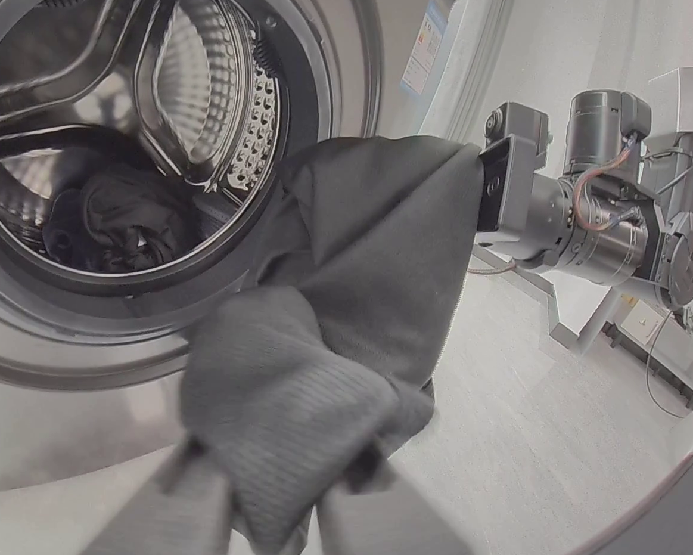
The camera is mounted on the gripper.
The distance from the camera to the spot at (500,27) comes out to 1.682 metres.
Depth-wise, of the spot at (41,317) and the spot at (182,212), the nearer is the spot at (41,317).
A string stretched from the spot at (366,185) to the spot at (34,153) would measure 0.454 metres.
In this image, the depth of the spot at (528,96) is roughly 1.896 metres.
